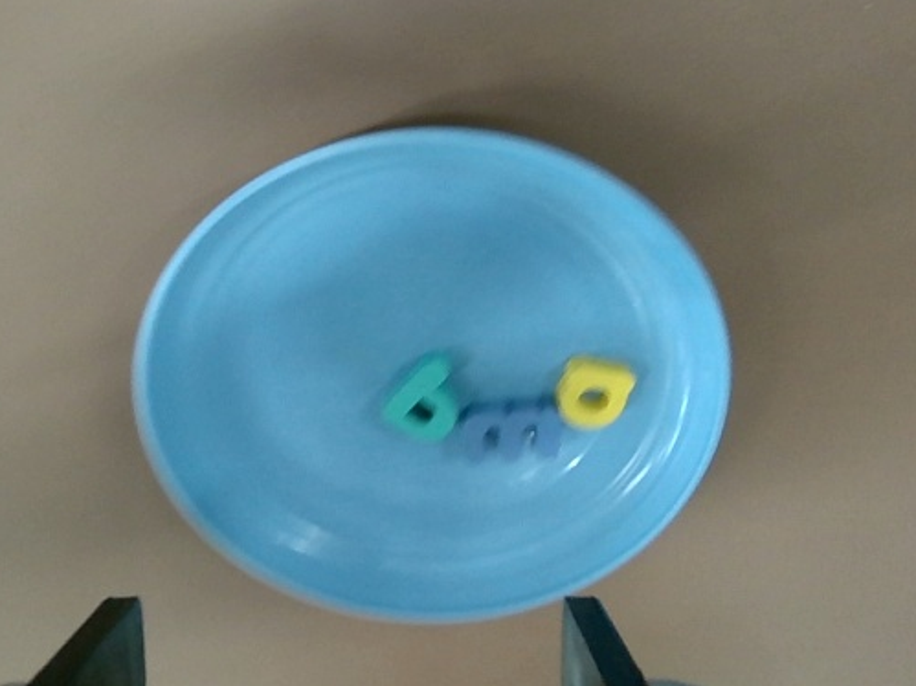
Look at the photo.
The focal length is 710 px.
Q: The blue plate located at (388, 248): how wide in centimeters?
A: 19.3 centimetres.
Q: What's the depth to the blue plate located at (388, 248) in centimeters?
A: 23.1 centimetres.
